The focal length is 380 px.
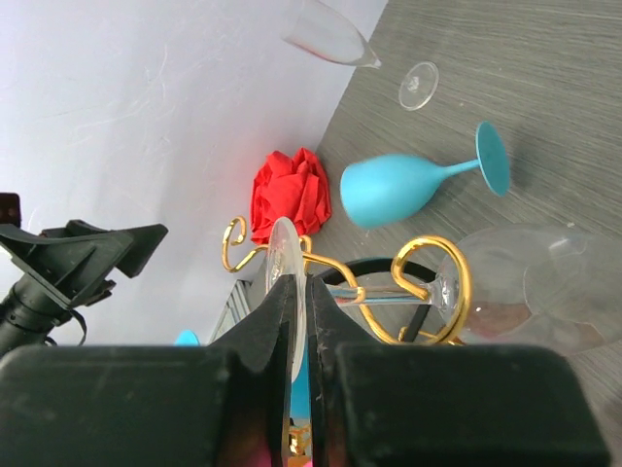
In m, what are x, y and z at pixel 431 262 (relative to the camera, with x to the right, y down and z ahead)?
(0.152, 0.029, 0.458)

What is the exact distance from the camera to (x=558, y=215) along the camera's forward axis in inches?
13.78

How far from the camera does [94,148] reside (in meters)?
0.654

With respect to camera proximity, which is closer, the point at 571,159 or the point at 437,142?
the point at 571,159

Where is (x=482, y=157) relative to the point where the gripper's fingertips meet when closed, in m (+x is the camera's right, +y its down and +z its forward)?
(0.164, -0.091, 0.197)

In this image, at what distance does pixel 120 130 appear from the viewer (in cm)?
65.4

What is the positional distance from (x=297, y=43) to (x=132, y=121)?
365mm

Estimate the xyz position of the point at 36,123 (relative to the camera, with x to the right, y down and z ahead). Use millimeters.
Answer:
(-429, -183, 601)

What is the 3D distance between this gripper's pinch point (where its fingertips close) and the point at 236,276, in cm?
80.5

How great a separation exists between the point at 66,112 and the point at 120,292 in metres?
0.395

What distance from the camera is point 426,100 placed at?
51.5 cm

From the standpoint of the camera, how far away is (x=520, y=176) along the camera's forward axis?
0.387 metres

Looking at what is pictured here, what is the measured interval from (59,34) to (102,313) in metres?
0.563

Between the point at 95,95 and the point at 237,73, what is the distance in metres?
0.235

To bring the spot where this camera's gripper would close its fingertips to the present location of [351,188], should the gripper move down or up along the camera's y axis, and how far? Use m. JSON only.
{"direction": "up", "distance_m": 0.076}

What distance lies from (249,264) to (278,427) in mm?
856

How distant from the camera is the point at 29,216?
67.8 centimetres

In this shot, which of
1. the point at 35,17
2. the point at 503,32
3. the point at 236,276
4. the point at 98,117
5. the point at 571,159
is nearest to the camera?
the point at 571,159

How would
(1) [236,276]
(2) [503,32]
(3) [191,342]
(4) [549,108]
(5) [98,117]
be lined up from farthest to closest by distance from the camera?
1. (1) [236,276]
2. (5) [98,117]
3. (2) [503,32]
4. (4) [549,108]
5. (3) [191,342]

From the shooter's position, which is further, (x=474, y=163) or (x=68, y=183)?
(x=68, y=183)

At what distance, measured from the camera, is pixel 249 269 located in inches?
36.42

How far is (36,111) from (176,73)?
0.735 ft

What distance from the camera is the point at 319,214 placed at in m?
0.657

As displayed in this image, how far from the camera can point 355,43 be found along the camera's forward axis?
0.455 m

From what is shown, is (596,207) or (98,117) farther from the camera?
(98,117)

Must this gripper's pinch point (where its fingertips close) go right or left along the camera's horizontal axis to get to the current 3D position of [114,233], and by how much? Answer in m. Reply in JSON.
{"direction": "left", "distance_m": 0.180}

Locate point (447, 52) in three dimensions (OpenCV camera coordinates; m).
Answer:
(0.187, -0.245, 0.499)
